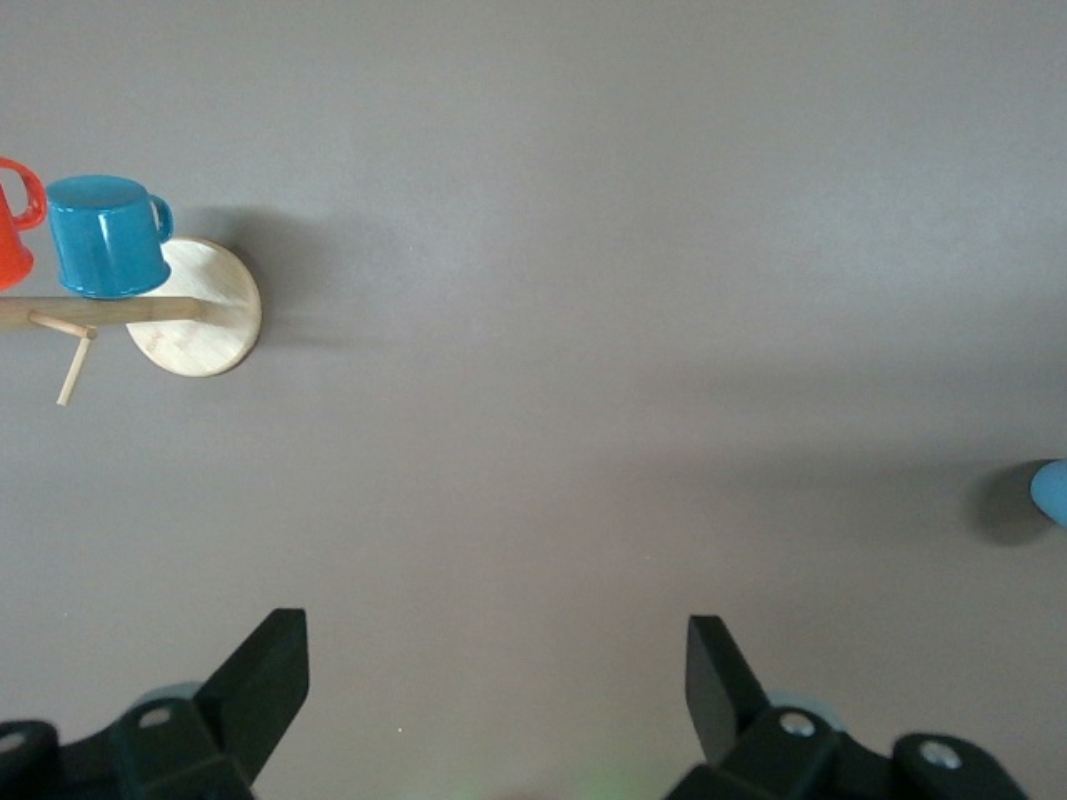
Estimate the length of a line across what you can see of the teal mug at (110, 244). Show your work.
Physical span ≈ 9.3 cm
Opposite edges: (110, 175), (110, 299)
Span in pixels = 299 - 175 = 124 px
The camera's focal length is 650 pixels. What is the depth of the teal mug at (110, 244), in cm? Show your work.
Distance from the camera = focal length × physical span / span in pixels = 650 × 9.3 / 124 = 48.8 cm
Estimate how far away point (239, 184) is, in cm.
59.9
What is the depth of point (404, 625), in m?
0.67
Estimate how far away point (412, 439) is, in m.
0.64
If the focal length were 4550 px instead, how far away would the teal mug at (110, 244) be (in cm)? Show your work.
Distance from the camera = focal length × physical span / span in pixels = 4550 × 9.3 / 124 = 341.2 cm
